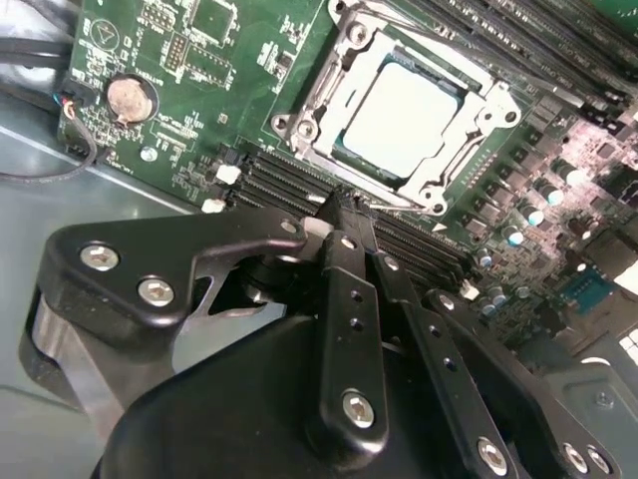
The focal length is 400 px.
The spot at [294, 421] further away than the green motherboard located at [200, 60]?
No.
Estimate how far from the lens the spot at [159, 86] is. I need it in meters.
0.182 m.
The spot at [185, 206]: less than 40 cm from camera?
Yes.
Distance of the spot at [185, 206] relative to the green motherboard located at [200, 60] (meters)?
0.074 m.
